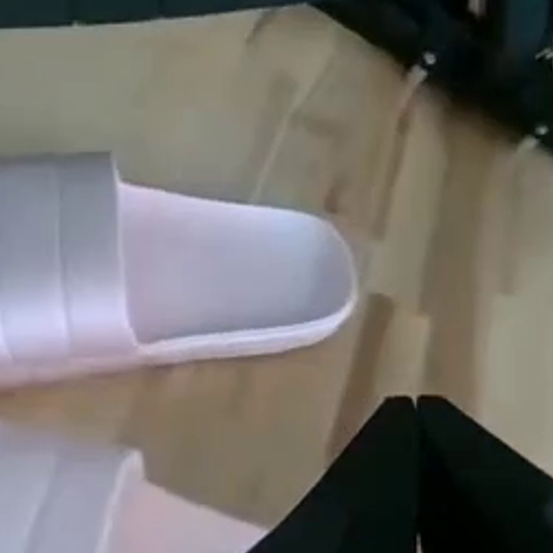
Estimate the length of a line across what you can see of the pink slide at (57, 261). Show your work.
Real size ≈ 9.5 cm
Edges: (44, 157), (72, 375)
Size in the image = √((72 − 44)² + (375 − 157)²) = 220 px
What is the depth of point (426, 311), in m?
0.445
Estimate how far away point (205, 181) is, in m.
0.412
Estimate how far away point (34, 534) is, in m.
0.230
